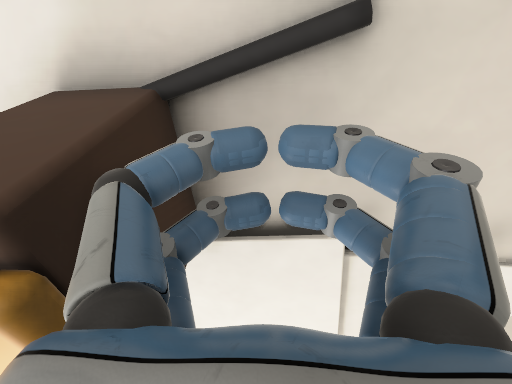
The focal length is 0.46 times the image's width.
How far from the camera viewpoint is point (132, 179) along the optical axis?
81 mm

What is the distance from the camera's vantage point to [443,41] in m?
0.17

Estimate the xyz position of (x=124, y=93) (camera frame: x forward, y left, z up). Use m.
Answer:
(0.186, 0.099, 0.074)

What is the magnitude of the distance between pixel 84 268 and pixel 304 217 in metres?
0.09

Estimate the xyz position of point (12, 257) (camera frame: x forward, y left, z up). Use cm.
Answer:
(8.7, 8.6, -2.3)

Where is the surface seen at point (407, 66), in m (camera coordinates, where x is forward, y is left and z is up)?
(0.183, -0.113, 0.093)

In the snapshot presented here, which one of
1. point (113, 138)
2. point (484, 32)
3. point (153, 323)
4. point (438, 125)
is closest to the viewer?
point (153, 323)

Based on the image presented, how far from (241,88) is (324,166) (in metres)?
0.13

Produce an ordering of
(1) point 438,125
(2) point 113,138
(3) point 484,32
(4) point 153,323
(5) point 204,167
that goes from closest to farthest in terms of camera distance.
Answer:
(4) point 153,323
(5) point 204,167
(2) point 113,138
(3) point 484,32
(1) point 438,125

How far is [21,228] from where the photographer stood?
8.8 centimetres

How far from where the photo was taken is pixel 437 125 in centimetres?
20.8

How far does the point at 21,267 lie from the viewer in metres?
0.09

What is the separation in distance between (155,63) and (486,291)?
0.23 metres

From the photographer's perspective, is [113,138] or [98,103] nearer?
[113,138]

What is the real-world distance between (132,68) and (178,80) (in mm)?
44

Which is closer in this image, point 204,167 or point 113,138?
point 204,167

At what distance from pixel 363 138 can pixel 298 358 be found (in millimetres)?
80

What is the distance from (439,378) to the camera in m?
0.03

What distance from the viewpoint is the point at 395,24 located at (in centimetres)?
16.8

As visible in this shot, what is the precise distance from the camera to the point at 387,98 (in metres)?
0.20

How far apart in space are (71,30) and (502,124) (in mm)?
348

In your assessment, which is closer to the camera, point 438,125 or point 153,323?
point 153,323

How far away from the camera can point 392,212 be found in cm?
26.8
